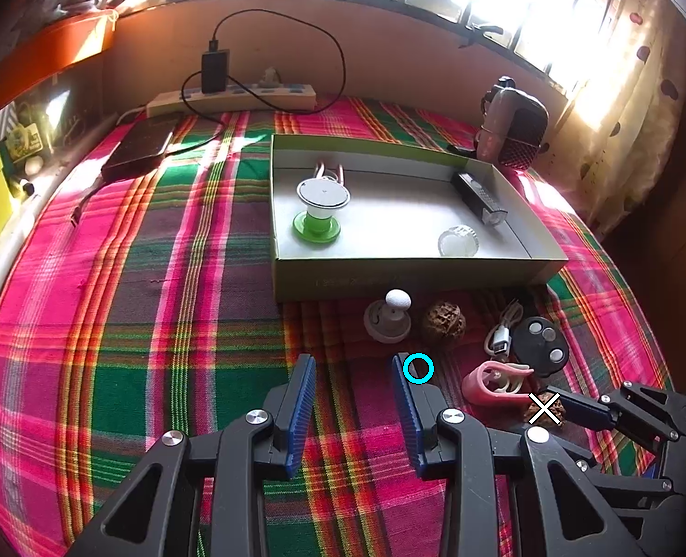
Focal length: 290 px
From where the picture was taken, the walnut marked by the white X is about 11 cm away.
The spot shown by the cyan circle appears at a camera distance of 15 cm.
